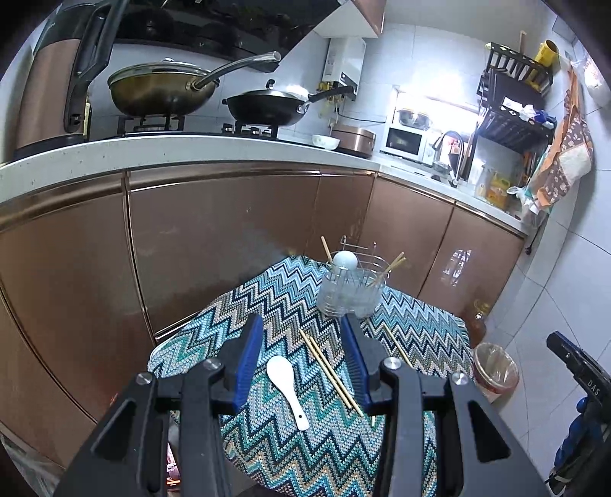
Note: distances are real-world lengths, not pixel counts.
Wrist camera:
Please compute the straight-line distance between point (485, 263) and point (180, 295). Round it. 131 centimetres or so.
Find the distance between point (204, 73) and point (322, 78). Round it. Straight line: 125 centimetres.
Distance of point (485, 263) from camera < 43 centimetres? No.
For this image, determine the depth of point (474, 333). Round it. 94 centimetres, roughly.
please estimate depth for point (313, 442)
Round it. Roughly 25 centimetres.
